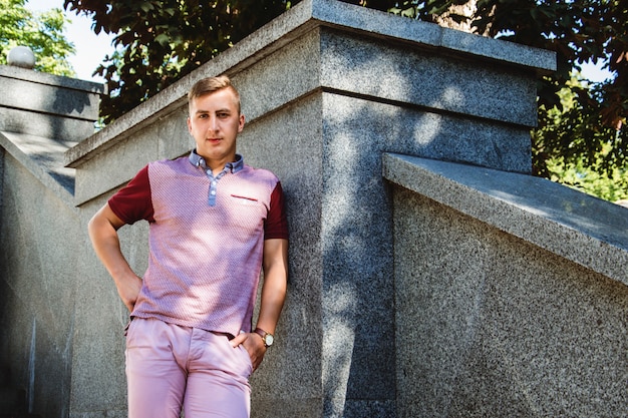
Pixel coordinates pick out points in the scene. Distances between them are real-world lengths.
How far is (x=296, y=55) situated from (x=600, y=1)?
21.1 feet

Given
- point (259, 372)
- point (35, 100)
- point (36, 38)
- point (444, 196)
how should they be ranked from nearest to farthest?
point (444, 196) → point (259, 372) → point (35, 100) → point (36, 38)

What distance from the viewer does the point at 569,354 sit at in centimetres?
279

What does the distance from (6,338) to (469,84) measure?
5913mm

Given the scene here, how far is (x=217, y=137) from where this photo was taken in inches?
132

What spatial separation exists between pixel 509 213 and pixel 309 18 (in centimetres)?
122

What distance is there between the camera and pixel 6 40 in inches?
1134

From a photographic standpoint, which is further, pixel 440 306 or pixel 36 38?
pixel 36 38

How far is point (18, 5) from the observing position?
95.1ft

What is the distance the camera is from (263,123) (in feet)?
13.2

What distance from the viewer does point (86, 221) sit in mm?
6227

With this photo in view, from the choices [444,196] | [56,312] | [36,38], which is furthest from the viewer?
[36,38]

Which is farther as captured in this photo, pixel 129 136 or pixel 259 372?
pixel 129 136

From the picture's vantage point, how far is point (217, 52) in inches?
345

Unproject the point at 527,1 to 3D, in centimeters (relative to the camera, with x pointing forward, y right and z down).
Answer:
(611, 162, -158)

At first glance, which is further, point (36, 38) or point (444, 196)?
point (36, 38)

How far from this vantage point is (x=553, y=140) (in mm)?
11297

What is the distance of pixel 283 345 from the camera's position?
3625mm

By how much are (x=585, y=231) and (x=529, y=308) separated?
1.42ft

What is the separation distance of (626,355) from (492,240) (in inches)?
28.0

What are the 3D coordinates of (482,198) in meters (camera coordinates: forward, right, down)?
(3.05, 0.64, -0.04)

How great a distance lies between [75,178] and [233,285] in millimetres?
3756

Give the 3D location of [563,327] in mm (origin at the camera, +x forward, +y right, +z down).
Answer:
(2826, 877, 416)
